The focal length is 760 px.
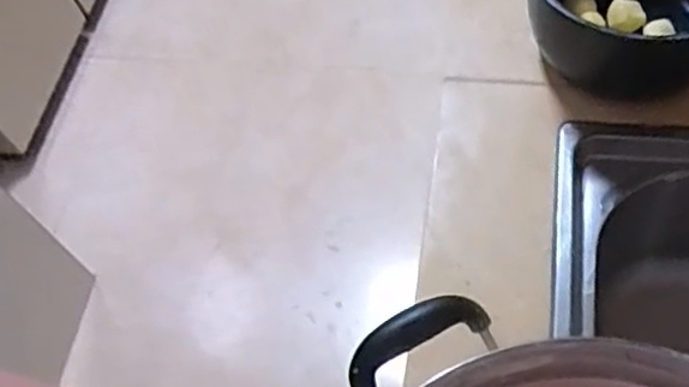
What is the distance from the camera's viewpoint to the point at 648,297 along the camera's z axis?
742mm

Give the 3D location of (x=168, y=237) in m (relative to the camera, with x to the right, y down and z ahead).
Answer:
(-0.345, 0.092, 1.644)

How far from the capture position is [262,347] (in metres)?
1.48

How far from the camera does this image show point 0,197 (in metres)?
1.31

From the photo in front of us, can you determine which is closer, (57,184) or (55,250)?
(55,250)

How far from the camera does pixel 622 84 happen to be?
0.66 meters

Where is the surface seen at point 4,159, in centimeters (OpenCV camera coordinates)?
(-67.9, -6.6, 172.9)

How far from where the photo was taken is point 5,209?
1319mm

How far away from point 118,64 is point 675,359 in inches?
64.05

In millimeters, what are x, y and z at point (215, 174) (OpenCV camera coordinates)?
(-262, -37, 1703)

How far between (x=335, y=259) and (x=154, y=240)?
0.38m

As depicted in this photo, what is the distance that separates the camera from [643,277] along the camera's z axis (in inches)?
29.10

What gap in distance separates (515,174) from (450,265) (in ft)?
0.34

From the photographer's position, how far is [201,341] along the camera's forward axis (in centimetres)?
150.5

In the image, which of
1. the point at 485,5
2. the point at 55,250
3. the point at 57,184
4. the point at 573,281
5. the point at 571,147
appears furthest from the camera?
the point at 57,184

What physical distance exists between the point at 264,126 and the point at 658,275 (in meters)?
1.14

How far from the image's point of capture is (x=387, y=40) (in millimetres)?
1818

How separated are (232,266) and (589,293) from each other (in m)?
1.09

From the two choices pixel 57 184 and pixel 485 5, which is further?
pixel 57 184

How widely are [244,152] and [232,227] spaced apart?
177 mm

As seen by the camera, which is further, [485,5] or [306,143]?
[306,143]

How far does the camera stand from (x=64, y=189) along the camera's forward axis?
1.70 meters

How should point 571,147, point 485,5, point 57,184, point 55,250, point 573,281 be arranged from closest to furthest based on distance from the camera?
point 573,281
point 571,147
point 485,5
point 55,250
point 57,184
